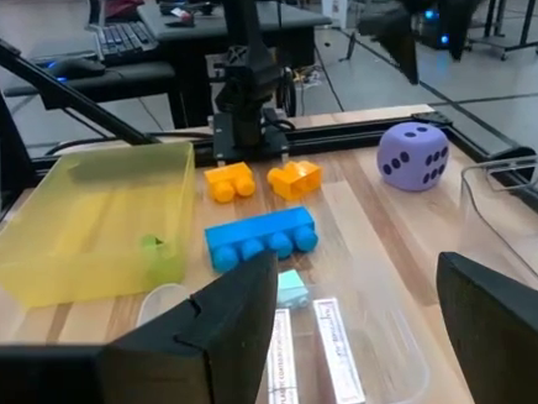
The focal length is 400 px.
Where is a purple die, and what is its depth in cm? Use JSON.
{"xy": [412, 145], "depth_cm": 56.7}
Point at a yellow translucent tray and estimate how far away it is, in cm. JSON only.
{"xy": [78, 257], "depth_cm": 38.8}
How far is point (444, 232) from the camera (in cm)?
51.7
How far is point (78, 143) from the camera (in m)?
0.753
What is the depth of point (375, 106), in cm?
324.9
